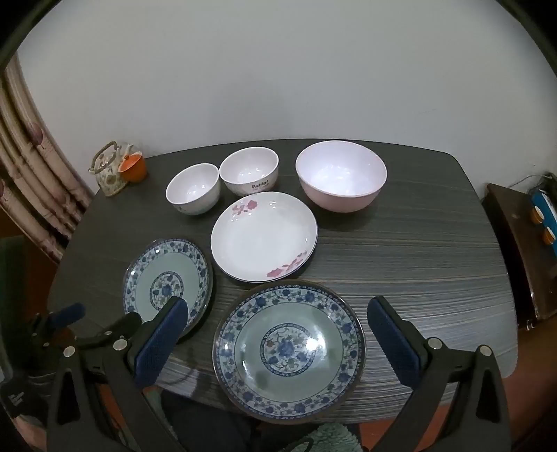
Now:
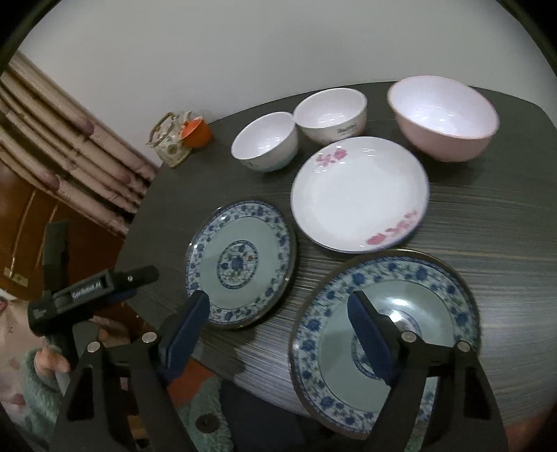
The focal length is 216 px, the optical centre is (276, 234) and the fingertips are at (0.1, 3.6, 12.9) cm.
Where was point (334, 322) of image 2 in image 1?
[244, 334]
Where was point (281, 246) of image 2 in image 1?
[202, 277]
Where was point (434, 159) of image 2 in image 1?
[328, 210]
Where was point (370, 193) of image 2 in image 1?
[272, 238]
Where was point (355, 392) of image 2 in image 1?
[268, 387]
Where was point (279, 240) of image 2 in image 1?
[200, 272]
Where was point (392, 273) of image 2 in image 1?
[286, 297]
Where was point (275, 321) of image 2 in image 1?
[198, 336]
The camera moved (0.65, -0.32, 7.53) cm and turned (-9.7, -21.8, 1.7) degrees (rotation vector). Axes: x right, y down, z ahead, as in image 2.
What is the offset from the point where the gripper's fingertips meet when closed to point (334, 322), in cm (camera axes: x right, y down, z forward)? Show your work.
Match in image 1: (244, 334)
Lens distortion: too large to triangulate
Depth by eye ≈ 19.7 cm
Right of the camera ≈ 5.7 cm
Down from the camera ≈ 8.8 cm
From the fingertips = (right, down, depth) − fingertips = (5.7, 8.8, 19.7) − (0.1, 3.6, 12.9) = (5.6, 5.2, 6.8) cm
Would the fingertips close on that exact spot? no
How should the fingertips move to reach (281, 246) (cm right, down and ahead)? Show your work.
Match in image 1: (202, 277)
Lens distortion: small
Corrected for the turn = (202, 277) rotated by (9.7, 21.8, -1.7) degrees = (288, 239)
Disparity in x = 288 − 281 = 7 px, too small to triangulate
Depth by eye ≈ 25.9 cm
Right of the camera = (x − centre x) × depth ÷ focal length = (281 − 276) × 25.9 ÷ 216 = 0.6 cm
Down from the camera = (y − centre y) × depth ÷ focal length = (246 − 234) × 25.9 ÷ 216 = 1.4 cm
From the fingertips = (right, down, depth) − fingertips = (0.6, 1.4, 25.9) − (0.1, 3.6, 12.9) = (0.5, -2.2, 13.0) cm
Would the fingertips close on that exact spot? no
